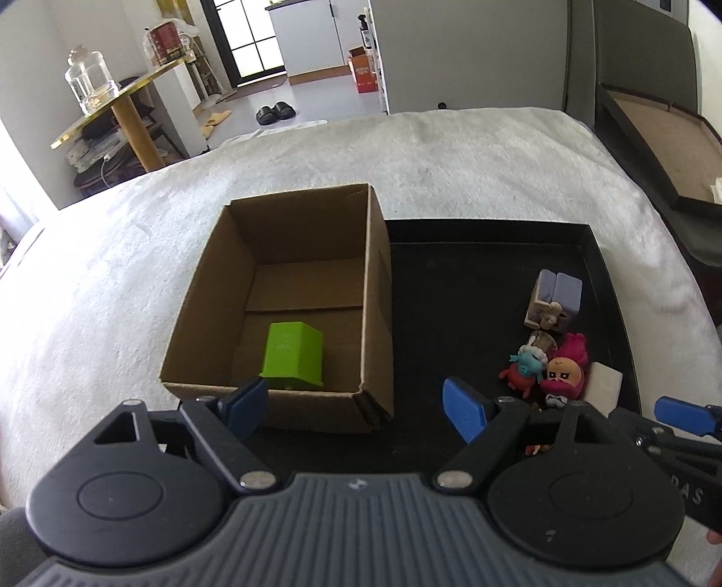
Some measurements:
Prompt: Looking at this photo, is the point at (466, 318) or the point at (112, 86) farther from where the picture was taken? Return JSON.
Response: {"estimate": "point at (112, 86)"}

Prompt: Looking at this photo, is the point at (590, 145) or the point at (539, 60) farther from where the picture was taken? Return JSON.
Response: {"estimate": "point at (539, 60)"}

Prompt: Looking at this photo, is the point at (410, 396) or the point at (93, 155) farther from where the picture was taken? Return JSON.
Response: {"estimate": "point at (93, 155)"}

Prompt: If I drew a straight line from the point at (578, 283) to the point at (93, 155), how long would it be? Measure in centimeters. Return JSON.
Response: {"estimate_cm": 184.1}

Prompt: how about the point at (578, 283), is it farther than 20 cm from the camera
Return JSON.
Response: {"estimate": true}

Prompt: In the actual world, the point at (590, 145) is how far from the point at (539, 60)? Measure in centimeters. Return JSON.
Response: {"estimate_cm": 115.8}

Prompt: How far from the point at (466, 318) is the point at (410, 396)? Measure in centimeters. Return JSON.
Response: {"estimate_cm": 9.4}

